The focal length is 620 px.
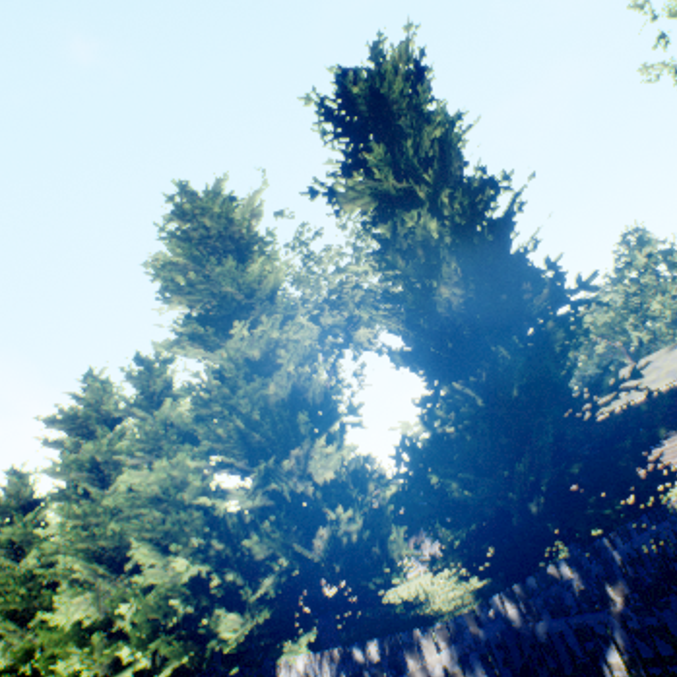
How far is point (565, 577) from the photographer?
717cm

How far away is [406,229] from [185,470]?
11.8m

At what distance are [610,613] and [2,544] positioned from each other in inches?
1298

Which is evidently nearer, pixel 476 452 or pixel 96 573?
pixel 476 452

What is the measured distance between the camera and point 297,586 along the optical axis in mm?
14036

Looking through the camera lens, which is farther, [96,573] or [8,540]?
[8,540]

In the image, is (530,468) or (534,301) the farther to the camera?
(534,301)

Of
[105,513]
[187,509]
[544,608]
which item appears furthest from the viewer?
[105,513]

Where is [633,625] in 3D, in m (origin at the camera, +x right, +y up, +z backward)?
(2.57, -2.48, -5.27)

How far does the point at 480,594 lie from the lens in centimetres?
1844

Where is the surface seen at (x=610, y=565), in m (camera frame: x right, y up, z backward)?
(3.39, -2.80, -7.54)

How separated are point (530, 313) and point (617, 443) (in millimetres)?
2747

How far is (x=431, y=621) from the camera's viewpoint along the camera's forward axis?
57.1ft

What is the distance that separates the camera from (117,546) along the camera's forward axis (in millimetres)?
23272

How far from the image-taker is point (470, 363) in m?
10.9

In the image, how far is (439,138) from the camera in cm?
1155

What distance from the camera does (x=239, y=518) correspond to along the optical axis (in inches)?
564

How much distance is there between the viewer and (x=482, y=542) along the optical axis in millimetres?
9949

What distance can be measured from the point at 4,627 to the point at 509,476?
96.0 ft

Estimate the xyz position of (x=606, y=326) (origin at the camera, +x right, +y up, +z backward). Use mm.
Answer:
(28256, 1289, -62514)

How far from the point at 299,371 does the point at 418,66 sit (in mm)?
7667

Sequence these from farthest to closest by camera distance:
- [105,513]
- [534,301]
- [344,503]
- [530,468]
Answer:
[105,513] > [344,503] > [534,301] > [530,468]

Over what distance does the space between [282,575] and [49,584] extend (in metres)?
23.2
